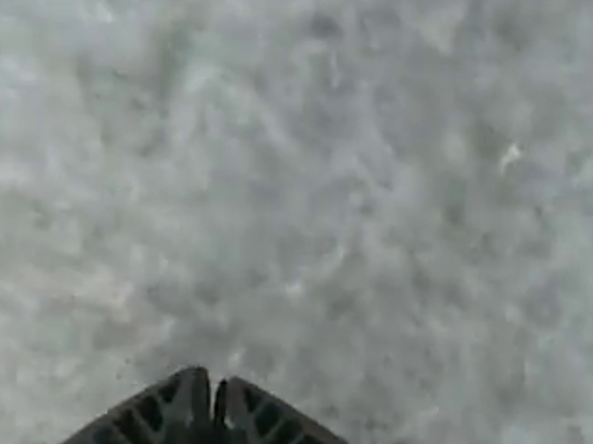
- pixel 488,339 distance from viewpoint: 14 cm.
- straight-line distance pixel 360,380 to pixel 198,49: 6 cm.
- pixel 183,19–pixel 482,164 distance: 6 cm.
- pixel 183,19 distance to camera: 14 cm.
- pixel 290,93 depth from viewpoint: 14 cm.
- Euclidean pixel 290,93–pixel 488,339: 5 cm.
- camera depth of pixel 106,63: 14 cm.
